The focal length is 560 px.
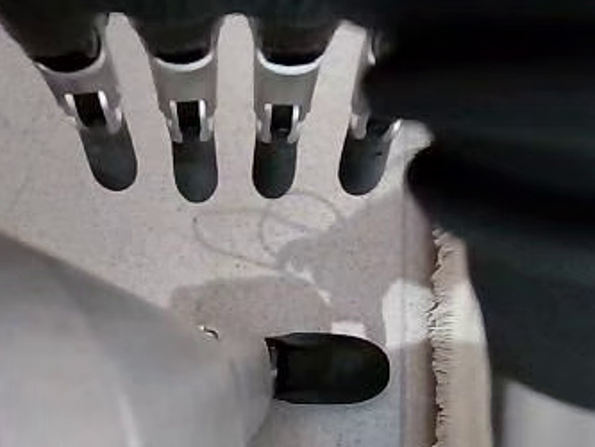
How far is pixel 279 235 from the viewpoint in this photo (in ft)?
2.059

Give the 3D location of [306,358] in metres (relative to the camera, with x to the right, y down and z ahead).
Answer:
(0.010, 0.135, 0.559)

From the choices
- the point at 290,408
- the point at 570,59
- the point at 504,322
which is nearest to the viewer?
the point at 570,59

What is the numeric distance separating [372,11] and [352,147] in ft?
0.369

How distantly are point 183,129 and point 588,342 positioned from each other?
0.448 ft

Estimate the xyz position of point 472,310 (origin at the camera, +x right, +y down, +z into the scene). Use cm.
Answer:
(16.2, 8.4, 55.6)

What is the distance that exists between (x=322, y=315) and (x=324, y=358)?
59mm

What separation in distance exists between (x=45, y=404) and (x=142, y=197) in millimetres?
532

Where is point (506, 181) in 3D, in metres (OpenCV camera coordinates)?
(0.024, -0.004, 0.074)

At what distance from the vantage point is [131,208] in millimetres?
623

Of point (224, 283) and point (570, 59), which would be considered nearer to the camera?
point (570, 59)

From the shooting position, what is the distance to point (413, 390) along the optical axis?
59.5cm

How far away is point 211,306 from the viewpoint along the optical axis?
599 millimetres

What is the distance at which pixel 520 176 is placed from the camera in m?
0.073

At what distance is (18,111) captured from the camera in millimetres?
646

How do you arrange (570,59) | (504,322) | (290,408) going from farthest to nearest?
1. (290,408)
2. (504,322)
3. (570,59)

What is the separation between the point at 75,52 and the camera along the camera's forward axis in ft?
0.390

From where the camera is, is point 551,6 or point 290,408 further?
point 290,408

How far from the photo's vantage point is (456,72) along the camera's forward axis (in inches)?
2.67

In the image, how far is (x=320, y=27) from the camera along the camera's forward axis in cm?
13.4

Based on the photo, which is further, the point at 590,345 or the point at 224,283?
the point at 224,283

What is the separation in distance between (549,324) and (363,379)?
510 mm
